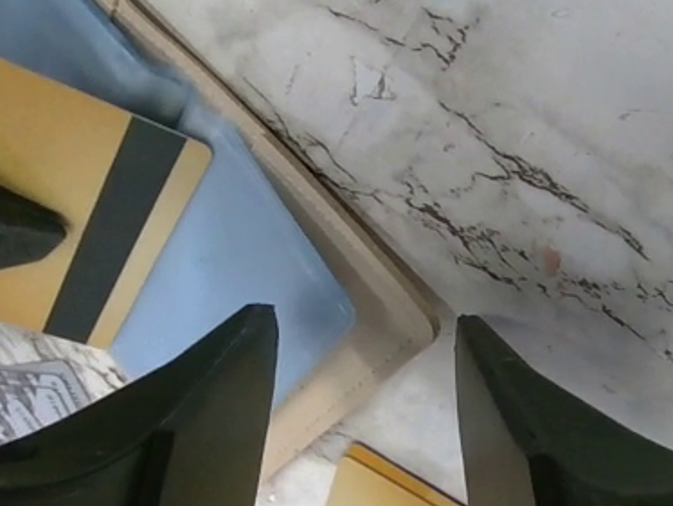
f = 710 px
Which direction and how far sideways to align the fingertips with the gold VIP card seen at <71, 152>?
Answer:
left: 66 millimetres
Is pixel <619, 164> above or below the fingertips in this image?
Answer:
above
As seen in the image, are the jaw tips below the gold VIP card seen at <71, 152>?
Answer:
yes
